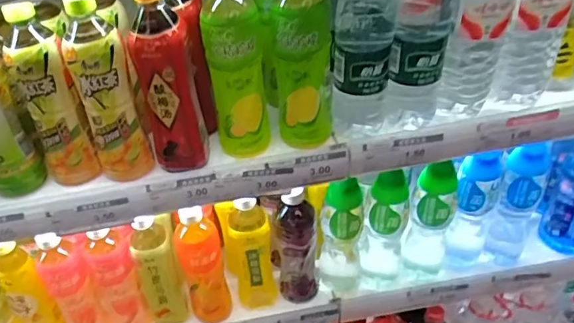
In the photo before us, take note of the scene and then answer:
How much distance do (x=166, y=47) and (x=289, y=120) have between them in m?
0.176

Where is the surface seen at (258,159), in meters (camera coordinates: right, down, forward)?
(-0.036, -0.002, 0.630)

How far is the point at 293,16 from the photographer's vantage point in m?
0.550

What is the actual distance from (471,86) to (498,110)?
0.058 meters

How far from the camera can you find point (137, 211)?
0.614m

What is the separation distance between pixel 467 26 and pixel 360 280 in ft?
1.459

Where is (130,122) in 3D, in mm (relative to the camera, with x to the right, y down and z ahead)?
(-181, -45, 584)

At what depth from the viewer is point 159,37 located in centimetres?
51.8

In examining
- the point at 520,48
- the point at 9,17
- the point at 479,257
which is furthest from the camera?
the point at 479,257

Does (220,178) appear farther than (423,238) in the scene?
No

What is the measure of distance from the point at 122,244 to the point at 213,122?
0.739ft

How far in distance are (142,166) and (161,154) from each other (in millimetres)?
27

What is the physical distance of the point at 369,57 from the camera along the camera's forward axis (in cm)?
59.1

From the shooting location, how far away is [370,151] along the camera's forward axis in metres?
0.650

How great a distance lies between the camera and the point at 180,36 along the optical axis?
53.4cm

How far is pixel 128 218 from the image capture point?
2.033 ft

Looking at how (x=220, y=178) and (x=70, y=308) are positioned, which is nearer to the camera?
(x=220, y=178)

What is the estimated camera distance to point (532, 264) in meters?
0.886

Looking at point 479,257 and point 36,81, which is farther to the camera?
point 479,257

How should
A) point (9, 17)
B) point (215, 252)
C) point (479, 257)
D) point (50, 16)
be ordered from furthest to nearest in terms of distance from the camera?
point (479, 257)
point (215, 252)
point (50, 16)
point (9, 17)

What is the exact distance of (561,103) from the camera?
26.85 inches

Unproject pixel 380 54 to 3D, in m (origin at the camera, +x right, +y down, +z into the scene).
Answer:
(0.101, -0.117, 0.602)

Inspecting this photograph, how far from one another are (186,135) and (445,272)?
0.511 meters
